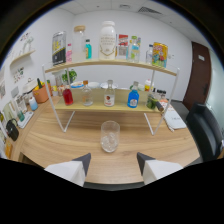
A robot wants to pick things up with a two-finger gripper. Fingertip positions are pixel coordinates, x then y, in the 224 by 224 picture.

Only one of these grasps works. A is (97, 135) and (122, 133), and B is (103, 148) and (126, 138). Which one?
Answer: A

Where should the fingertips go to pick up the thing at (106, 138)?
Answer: [[98, 132], [122, 133]]

